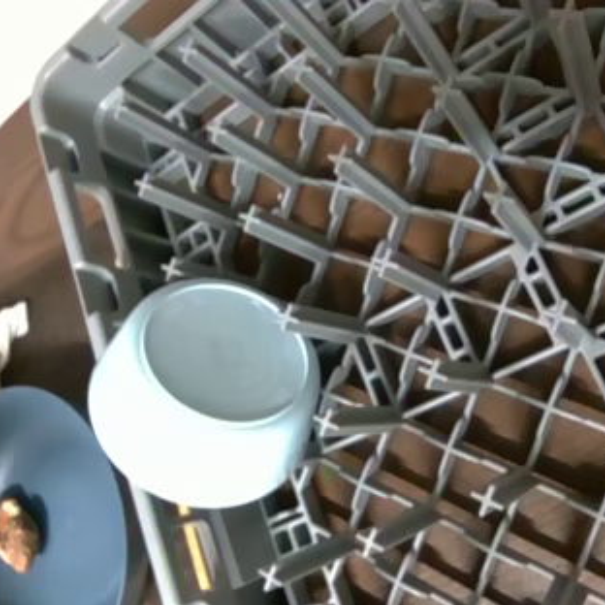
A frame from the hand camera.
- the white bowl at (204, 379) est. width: 4.1 inches
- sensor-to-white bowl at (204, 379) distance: 11.3 inches
